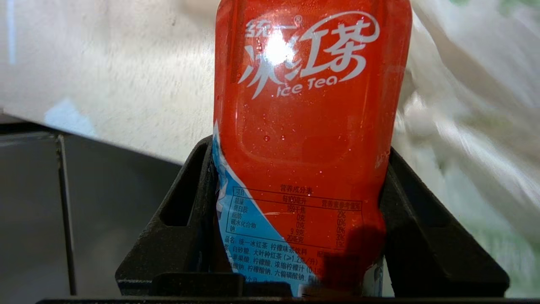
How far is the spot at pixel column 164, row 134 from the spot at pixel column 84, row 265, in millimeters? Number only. 554
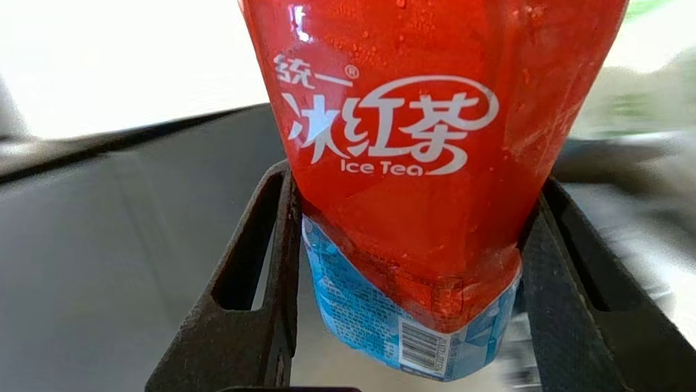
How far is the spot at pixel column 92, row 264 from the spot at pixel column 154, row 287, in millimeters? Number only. 113
